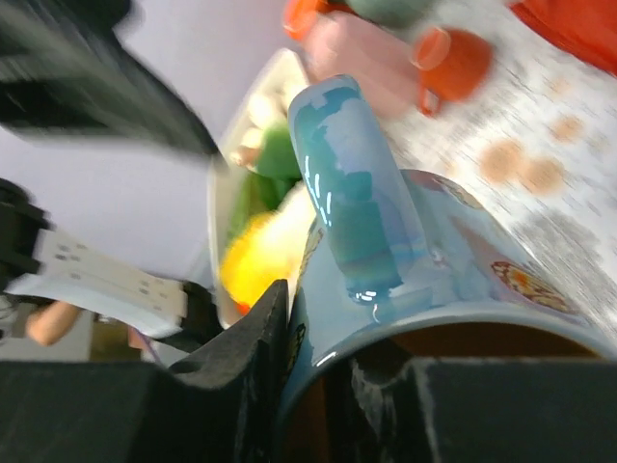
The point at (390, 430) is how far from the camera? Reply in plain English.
The point at (390, 430) sits about 1.7 inches away.
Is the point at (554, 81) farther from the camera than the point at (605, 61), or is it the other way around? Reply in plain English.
I think the point at (554, 81).
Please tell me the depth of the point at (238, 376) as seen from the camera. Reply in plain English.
Its depth is about 2.6 inches.
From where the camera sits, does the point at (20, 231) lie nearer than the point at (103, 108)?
nope
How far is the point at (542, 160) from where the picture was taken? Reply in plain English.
Roughly 12.7 inches.
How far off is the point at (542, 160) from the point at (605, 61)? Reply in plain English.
They're about 3.0 inches apart.
